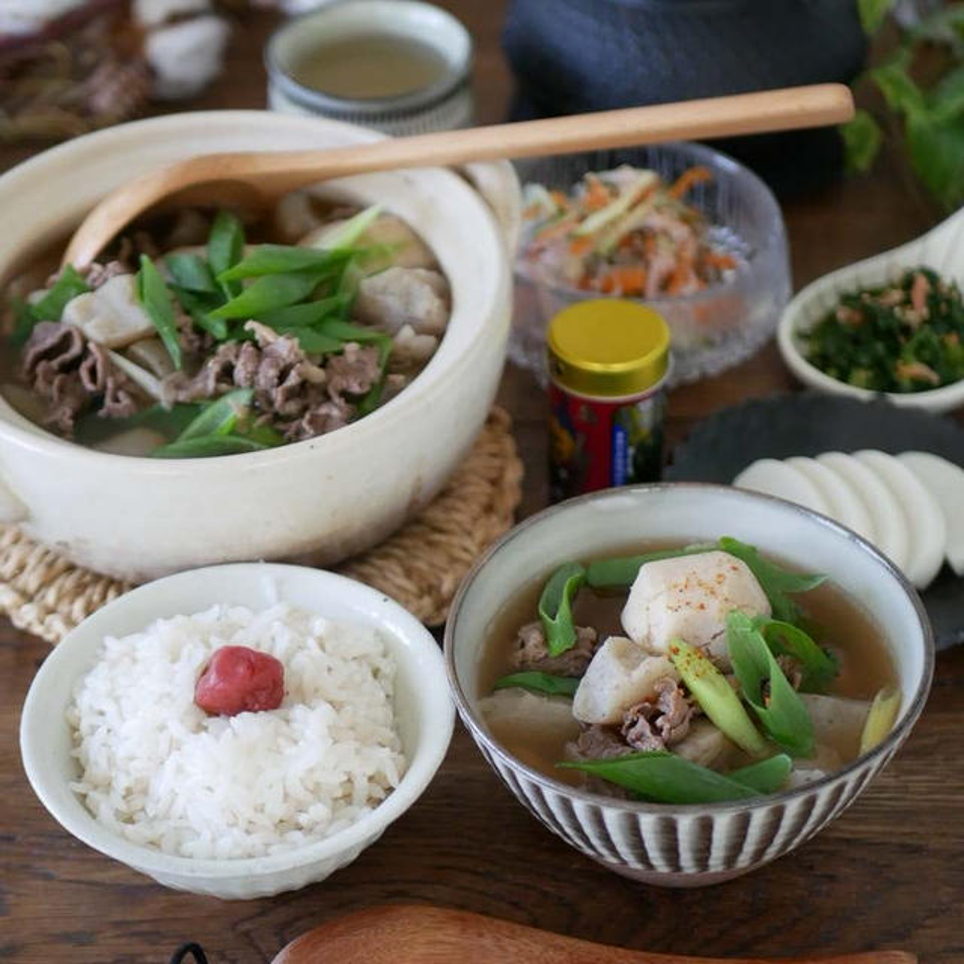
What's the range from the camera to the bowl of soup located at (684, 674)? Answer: ~573 millimetres.
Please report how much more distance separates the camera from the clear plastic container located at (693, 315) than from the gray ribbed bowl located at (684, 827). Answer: ~226 millimetres.
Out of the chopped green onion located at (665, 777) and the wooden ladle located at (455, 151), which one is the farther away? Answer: The wooden ladle.
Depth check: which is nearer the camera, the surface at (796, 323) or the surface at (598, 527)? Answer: The surface at (598, 527).
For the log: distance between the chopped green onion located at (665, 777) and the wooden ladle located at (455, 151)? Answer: ~250 millimetres.
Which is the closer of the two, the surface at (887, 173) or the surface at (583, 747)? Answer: The surface at (583, 747).
